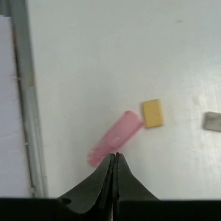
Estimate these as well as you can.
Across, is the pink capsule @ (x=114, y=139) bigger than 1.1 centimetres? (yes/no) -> Yes
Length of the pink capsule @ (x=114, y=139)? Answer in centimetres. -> Around 8.7 centimetres long.
